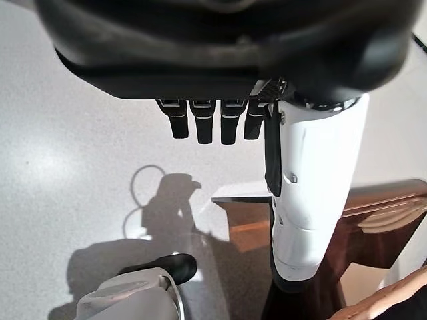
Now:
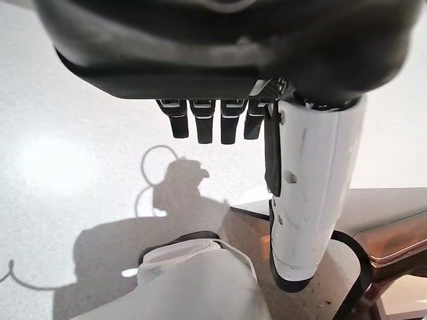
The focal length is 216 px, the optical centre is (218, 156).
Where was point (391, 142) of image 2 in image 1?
[360, 152]
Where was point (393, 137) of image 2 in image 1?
[361, 147]
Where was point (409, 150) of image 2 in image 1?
[376, 160]
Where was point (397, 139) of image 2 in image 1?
[365, 150]
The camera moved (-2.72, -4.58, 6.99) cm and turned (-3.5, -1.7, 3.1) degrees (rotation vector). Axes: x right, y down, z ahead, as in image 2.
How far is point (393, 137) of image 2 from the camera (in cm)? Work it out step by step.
Match in image 1: (361, 147)
Lens distortion: small
Corrected for the turn = (361, 147) rotated by (3.5, 1.7, -3.1) degrees = (370, 125)
Parallax in x = 370 − 393 = -23 px
Pixels from centre = 370 − 218 = 152 px
Depth = (focal length × move right − pixels from centre × move ahead) / parallax = (216 × (-2.72) − 152 × 6.99) / (-23) = (-587.52 − 1062.48) / (-23) = -1650 / (-23) = 71.7 cm
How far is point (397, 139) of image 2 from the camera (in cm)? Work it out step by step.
Match in image 1: (365, 150)
Lens distortion: small
Corrected for the turn = (365, 150) rotated by (3.5, 1.7, -3.1) degrees = (374, 128)
Parallax in x = 374 − 397 = -23 px
Pixels from centre = 374 − 218 = 156 px
Depth = (focal length × move right − pixels from centre × move ahead) / parallax = (216 × (-2.72) − 156 × 6.99) / (-23) = (-587.52 − 1090.44) / (-23) = -1677.96 / (-23) = 73.0 cm
